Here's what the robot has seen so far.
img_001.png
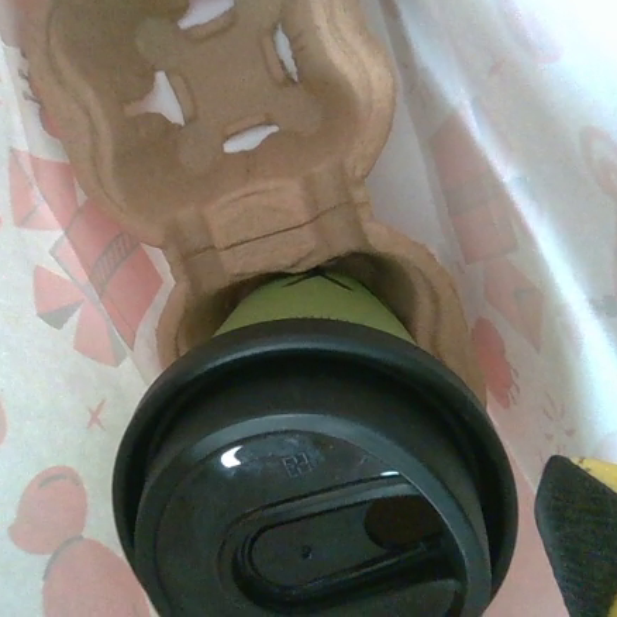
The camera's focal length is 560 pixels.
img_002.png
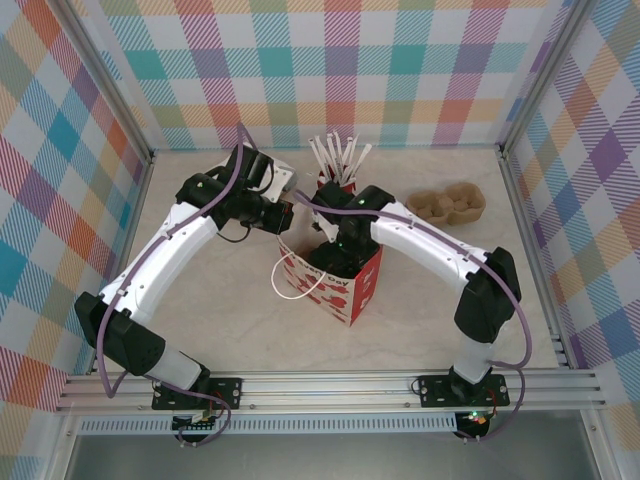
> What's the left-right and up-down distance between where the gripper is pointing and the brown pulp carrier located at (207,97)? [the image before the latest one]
2.1 centimetres left / 4.1 centimetres up.
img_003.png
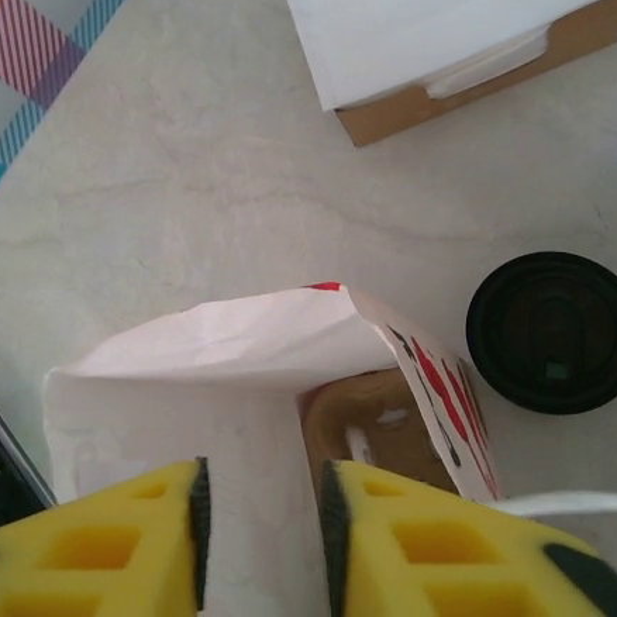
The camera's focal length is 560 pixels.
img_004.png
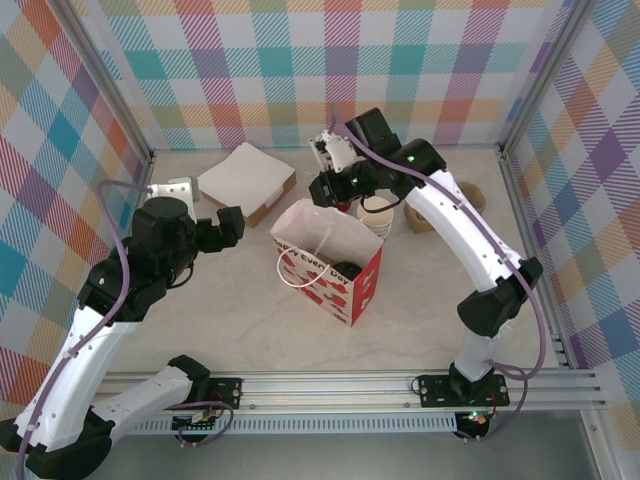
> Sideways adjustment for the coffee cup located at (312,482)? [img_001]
0.9 centimetres right.
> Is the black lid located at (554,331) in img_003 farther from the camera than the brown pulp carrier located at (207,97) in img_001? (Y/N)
Y.
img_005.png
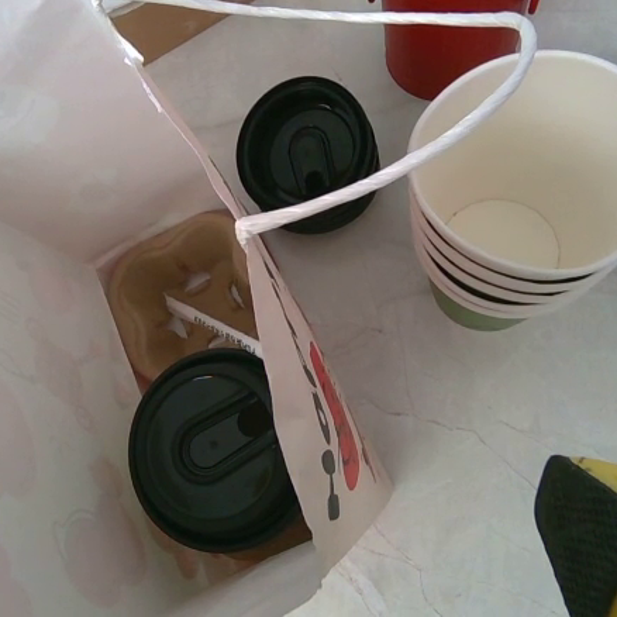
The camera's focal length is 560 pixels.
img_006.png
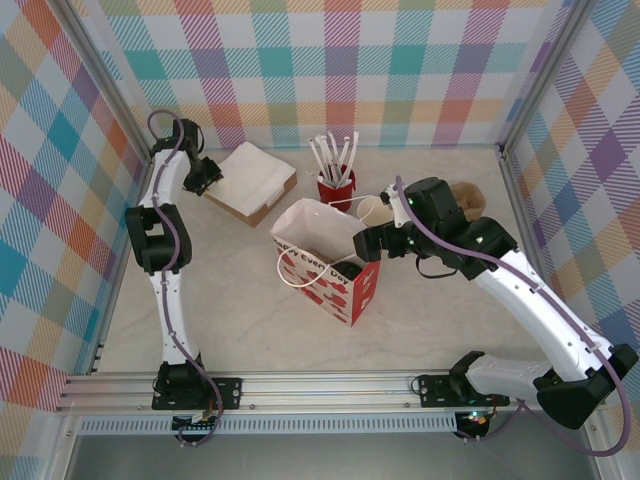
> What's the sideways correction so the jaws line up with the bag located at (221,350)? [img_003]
1.4 centimetres left.
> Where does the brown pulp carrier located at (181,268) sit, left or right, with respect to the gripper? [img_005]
Left.
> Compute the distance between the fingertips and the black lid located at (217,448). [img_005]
15.4 centimetres.
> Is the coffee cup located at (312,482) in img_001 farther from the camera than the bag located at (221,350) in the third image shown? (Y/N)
N.
